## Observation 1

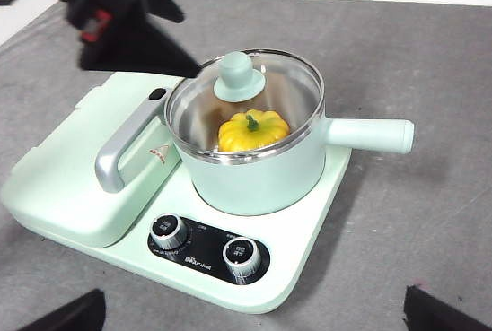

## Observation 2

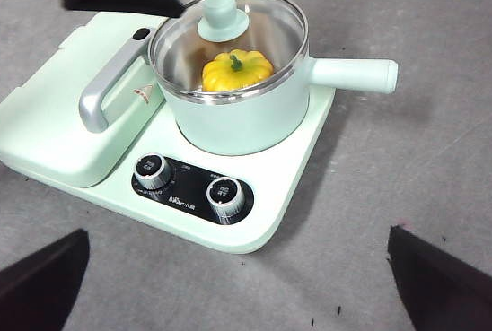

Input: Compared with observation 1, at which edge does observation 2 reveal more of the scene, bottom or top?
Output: bottom
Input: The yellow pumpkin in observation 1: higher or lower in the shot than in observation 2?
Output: lower
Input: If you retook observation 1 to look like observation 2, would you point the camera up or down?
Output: down
